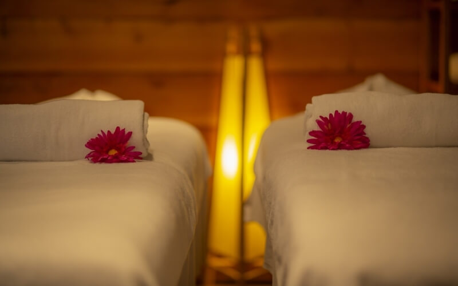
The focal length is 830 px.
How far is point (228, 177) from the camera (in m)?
1.838
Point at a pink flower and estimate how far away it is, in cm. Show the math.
Location: (339, 133)
Opposite edges: (308, 133), (365, 132)
Size in pixels = √((365 − 308)² + (133 − 132)²) = 57 px
Real size ≈ 10.5 cm
Distance from the camera = focal length × real size / size in pixels = 830 × 10.5 / 57 = 152.9 cm
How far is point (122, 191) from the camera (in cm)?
132.6
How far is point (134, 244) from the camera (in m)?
1.207
